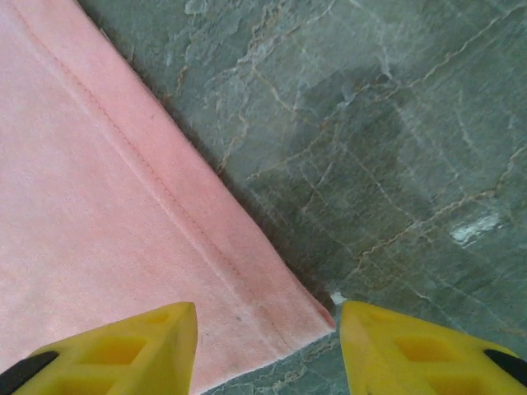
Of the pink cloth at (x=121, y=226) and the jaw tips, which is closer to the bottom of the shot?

the jaw tips

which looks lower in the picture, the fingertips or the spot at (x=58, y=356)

the spot at (x=58, y=356)

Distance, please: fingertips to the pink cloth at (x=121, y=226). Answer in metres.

0.061

